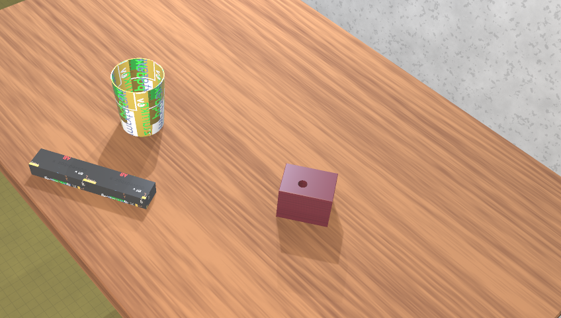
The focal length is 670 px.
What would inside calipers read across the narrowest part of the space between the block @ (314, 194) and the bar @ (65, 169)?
approx. 153 millimeters
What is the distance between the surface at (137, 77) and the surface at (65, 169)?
approx. 161 millimeters
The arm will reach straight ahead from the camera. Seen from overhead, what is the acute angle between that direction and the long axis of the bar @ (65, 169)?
approx. 77°
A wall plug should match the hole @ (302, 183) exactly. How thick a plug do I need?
approx. 11 millimeters
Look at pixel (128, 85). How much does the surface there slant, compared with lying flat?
approx. 86°
